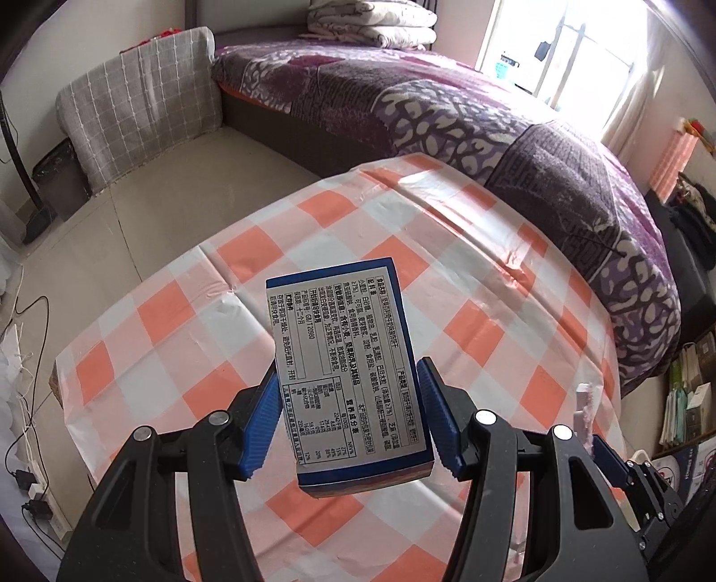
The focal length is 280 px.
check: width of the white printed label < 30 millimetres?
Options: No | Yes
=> No
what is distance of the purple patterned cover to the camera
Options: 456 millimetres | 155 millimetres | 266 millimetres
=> 456 millimetres
